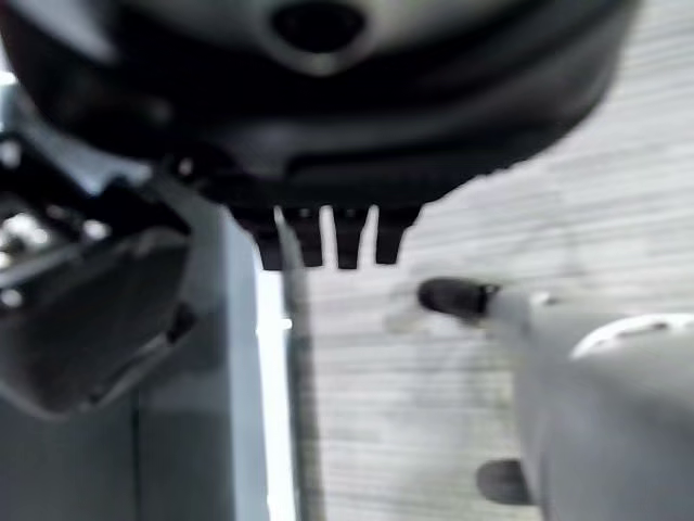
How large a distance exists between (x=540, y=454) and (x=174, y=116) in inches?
10.27

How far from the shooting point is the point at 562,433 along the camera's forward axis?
0.186 metres

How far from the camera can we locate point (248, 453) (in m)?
0.645

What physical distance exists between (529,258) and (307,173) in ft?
1.961

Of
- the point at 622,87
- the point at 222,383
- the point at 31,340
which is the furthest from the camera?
the point at 222,383

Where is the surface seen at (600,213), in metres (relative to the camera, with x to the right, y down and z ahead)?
(0.408, -0.093, 0.516)

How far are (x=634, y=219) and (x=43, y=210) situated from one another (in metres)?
0.669

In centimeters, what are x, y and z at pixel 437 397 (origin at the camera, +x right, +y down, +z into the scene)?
(16.4, 22.0, 56.9)

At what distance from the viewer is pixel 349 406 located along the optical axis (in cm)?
64.1

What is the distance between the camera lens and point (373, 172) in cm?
6.3

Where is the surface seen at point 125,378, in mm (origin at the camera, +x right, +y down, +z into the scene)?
(-85, 41, 127)

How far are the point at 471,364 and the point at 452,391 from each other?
58mm

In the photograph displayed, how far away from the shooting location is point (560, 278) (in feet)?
1.778

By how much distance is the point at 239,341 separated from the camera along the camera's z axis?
66.7 centimetres

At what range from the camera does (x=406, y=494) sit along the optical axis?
0.578 metres

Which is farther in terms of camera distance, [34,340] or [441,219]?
[441,219]

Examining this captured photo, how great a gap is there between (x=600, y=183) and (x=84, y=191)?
0.654 metres

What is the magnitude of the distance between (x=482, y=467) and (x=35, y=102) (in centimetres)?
64.7

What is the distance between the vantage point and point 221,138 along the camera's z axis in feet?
0.177

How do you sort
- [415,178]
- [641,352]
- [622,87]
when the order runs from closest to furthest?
[415,178]
[641,352]
[622,87]

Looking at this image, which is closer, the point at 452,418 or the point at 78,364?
the point at 78,364

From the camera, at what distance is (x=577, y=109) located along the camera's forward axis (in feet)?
0.170

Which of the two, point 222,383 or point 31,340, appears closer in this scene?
point 31,340
